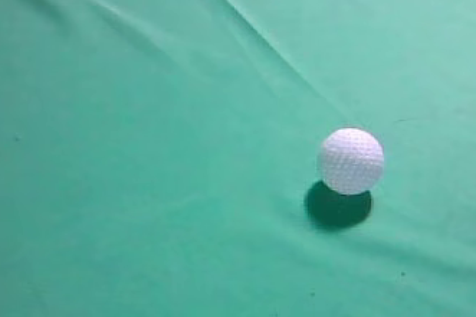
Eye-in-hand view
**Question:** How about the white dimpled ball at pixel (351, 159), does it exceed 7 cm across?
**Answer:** Nope

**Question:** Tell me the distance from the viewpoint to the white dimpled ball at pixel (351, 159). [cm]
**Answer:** 40.9 cm

